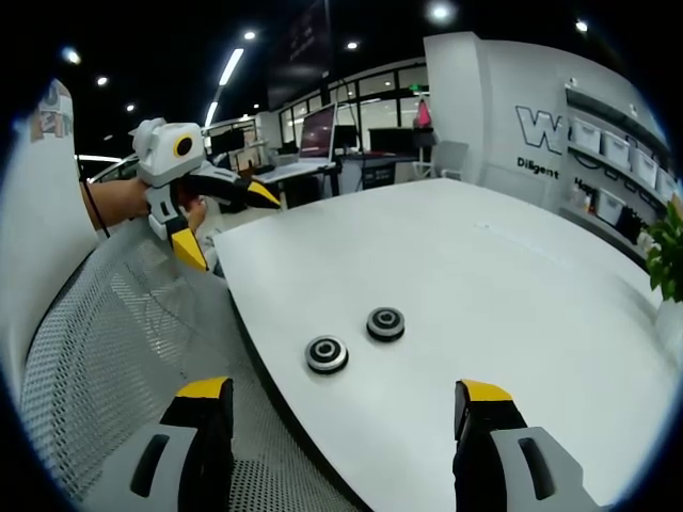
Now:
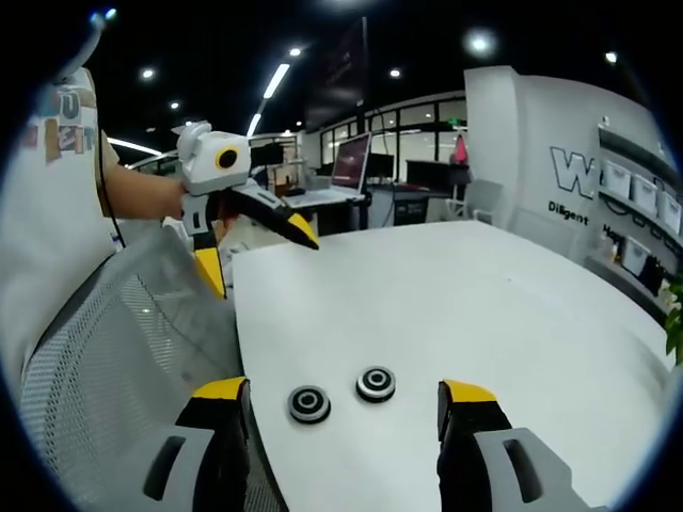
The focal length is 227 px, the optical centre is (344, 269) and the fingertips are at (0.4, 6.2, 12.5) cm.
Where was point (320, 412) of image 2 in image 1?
[339, 360]
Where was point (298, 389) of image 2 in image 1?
[313, 341]
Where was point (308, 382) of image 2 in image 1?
[322, 333]
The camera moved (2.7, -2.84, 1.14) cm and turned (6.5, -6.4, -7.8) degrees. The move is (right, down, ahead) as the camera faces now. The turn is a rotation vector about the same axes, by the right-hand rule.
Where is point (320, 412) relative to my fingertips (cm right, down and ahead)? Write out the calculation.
In image 1: (339, 360)
Lens distortion: too large to triangulate
Estimated depth ≈ 18.4 cm
Right of the camera ≈ -2.3 cm
Down from the camera ≈ 13.6 cm
Offset = (right, down, depth) - fingertips = (-2.3, 13.6, 18.4) - (0.4, 6.2, 12.5) = (-2.7, 7.4, 5.9) cm
If I closed now, would that point be between the fingertips? no
